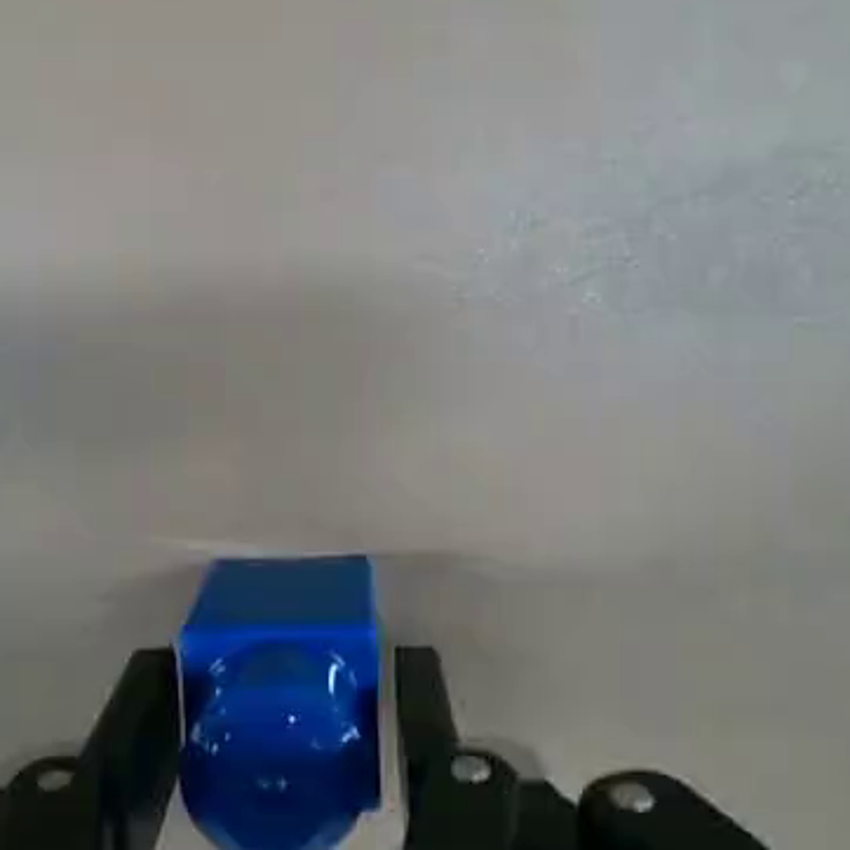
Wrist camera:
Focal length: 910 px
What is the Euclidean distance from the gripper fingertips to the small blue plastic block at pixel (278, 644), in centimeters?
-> 1.3 cm.
